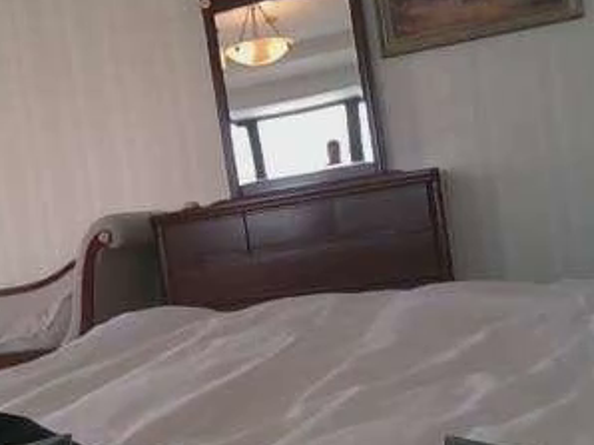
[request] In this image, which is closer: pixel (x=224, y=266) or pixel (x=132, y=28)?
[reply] pixel (x=224, y=266)
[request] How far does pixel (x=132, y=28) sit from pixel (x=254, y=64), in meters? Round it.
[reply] 0.6
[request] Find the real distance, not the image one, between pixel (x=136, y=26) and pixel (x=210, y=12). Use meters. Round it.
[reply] 0.4
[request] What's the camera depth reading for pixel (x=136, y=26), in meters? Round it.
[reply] 3.6
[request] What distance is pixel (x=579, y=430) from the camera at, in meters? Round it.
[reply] 0.5
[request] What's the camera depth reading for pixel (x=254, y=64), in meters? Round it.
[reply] 3.4
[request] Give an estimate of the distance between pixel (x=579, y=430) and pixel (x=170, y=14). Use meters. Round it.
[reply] 3.3
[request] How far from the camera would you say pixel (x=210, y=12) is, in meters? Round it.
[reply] 3.4
